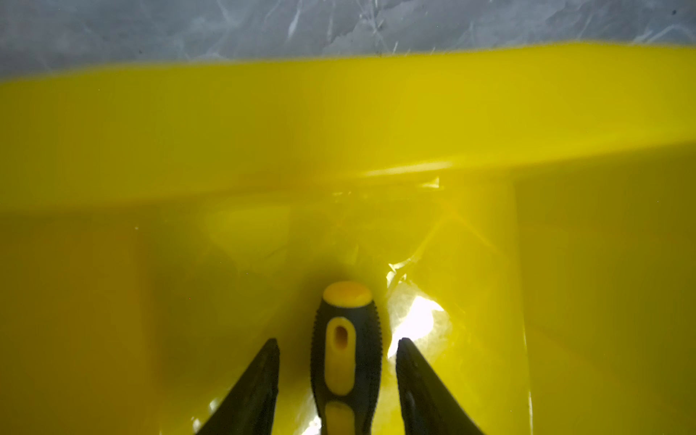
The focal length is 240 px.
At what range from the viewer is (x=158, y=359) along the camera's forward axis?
9.7cm

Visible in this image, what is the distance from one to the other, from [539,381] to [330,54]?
0.530 feet

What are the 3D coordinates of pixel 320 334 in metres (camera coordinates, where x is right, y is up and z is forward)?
(-0.008, -0.038, 0.083)

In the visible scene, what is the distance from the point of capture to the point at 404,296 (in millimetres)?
107

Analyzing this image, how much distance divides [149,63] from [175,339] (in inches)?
4.15

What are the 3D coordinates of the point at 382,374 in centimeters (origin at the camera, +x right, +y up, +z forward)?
(1.7, -6.6, 10.8)

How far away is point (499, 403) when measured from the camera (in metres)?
0.11

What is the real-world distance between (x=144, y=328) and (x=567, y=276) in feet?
0.52

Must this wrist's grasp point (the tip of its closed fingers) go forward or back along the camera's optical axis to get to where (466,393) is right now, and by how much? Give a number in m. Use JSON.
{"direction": "forward", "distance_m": 0.017}

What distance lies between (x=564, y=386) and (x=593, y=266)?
49 millimetres

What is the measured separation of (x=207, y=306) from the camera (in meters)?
0.10

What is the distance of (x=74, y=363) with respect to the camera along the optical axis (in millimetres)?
67

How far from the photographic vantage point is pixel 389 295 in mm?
107

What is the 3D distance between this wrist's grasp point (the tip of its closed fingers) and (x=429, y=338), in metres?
0.04

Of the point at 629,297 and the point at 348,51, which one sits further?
the point at 348,51

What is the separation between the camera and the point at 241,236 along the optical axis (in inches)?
3.93

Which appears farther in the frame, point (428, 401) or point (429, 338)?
point (429, 338)

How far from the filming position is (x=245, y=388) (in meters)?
0.07

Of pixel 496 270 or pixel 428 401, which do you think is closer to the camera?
pixel 428 401

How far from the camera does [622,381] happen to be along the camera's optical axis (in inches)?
2.91

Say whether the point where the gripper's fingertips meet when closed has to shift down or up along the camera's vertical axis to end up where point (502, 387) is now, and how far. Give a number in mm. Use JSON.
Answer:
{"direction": "down", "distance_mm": 24}

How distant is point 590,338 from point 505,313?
0.03 meters

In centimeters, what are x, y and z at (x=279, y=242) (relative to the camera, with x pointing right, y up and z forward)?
(-2.6, -1.1, 10.2)

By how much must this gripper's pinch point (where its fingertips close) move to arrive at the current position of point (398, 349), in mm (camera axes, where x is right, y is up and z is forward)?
(23, 0, 3)

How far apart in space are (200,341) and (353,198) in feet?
0.27
